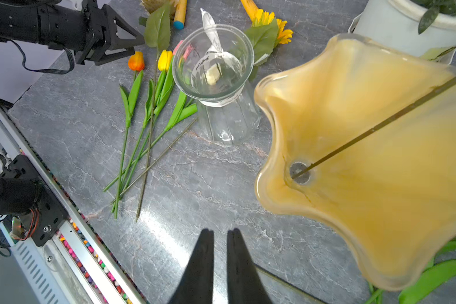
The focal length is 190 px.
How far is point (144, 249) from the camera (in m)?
0.34
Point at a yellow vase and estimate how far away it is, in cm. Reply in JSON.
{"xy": [374, 142], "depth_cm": 17.5}
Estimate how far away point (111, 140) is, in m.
0.42
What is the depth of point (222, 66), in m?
0.23
